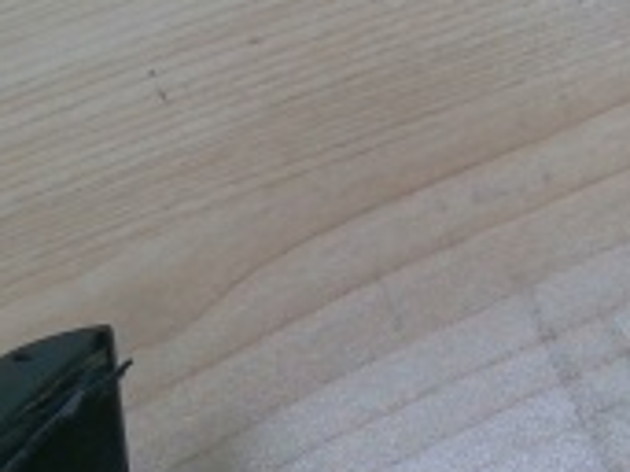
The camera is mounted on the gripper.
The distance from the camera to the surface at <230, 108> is 147 mm.
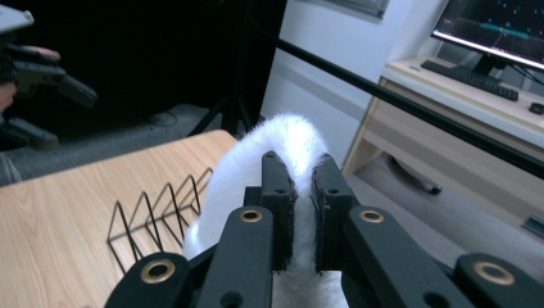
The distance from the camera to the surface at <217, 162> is 692 mm.
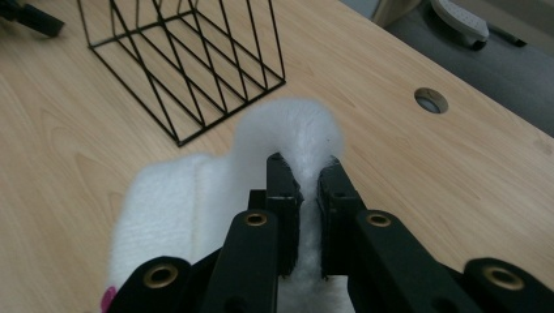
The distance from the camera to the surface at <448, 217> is 296 mm.
